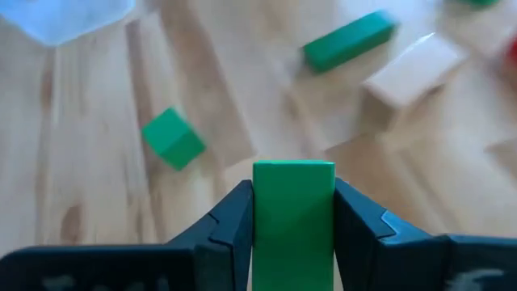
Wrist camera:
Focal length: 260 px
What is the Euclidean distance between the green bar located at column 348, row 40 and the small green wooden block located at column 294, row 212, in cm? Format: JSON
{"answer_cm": 17.3}
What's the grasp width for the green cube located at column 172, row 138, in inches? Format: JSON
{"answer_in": 1.6}
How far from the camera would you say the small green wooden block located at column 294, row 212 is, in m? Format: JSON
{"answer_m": 0.091}
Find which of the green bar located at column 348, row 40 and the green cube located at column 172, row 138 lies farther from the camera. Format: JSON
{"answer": "green bar"}
